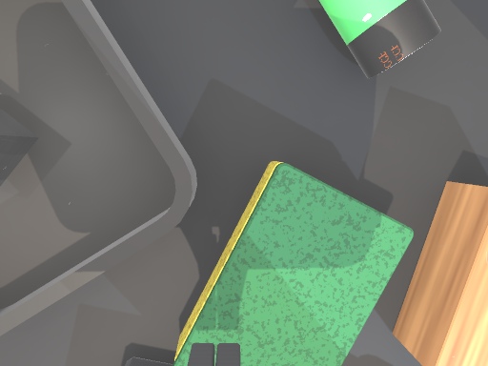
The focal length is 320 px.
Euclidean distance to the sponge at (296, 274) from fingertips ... 4.6 centimeters
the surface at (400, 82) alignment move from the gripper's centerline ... 9.1 centimeters right, 11.1 centimeters up
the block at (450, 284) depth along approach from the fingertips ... 2.5 centimeters
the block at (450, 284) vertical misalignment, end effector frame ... 1.6 centimeters up
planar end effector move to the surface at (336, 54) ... 5.7 centimeters right, 12.4 centimeters up
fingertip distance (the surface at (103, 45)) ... 12.7 centimeters
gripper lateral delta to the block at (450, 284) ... 10.6 centimeters right
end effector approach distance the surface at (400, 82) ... 5.1 centimeters
